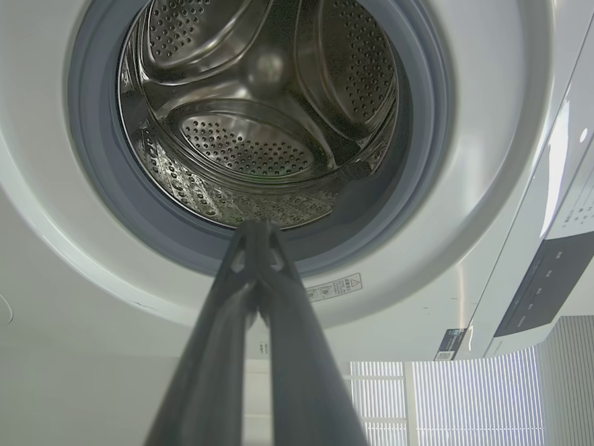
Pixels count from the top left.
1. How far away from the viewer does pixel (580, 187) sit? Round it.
33 cm.
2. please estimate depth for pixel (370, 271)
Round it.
40 cm.
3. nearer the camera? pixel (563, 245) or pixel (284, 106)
Pixel (563, 245).
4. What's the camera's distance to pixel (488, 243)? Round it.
35 cm.
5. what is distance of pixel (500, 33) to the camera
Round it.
26 cm.
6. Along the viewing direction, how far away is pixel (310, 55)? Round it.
61 cm.
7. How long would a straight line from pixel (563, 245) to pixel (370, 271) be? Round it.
20 cm.
